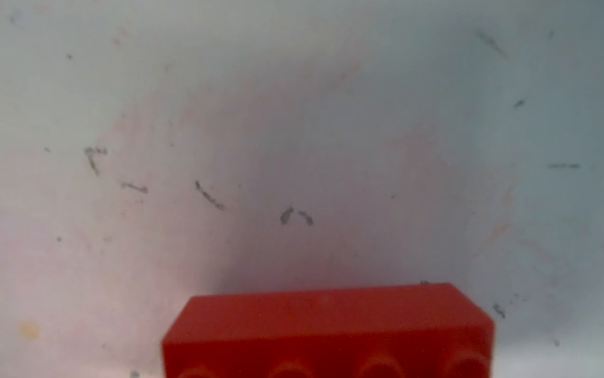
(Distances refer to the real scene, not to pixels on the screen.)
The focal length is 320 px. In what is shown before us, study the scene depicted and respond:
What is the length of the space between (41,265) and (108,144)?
39mm

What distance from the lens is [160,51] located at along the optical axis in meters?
0.084

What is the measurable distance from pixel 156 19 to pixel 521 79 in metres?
0.096

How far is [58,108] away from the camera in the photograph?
0.279 ft

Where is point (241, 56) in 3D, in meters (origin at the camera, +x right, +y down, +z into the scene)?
(-0.015, -0.031, 0.085)

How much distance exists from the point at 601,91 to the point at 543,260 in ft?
0.154

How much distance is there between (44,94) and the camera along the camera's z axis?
0.085 meters

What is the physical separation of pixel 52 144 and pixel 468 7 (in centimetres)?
11.3

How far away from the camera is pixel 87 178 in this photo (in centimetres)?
8.8

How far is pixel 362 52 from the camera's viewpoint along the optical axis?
0.281 ft

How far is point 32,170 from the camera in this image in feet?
0.286

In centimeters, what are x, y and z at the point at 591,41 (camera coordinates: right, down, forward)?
(7.7, -3.6, 8.7)

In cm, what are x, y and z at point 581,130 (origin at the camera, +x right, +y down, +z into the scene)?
(7.9, -1.5, 9.1)

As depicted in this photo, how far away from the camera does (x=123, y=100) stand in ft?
0.281

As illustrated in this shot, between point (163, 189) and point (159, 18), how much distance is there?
40 mm

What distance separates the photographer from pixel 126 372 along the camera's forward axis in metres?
0.098

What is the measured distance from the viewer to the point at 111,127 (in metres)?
0.086

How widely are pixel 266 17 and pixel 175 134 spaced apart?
0.036 meters
